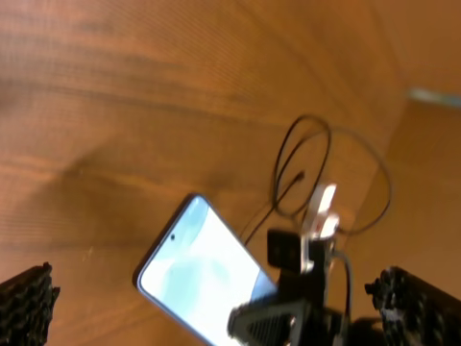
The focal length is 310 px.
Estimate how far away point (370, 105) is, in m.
0.72
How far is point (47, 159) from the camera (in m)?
0.25
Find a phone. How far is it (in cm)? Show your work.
Location: (200, 277)
Endpoints: (176, 319), (237, 238)
Size in the image = √((237 − 176)² + (319 − 238)²) = 101 px
Actual size ≈ 7.4 cm
Distance = focal length × actual size ÷ size in the image = 310 × 7.4 ÷ 101 = 22.7 cm
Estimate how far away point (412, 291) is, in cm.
8.0
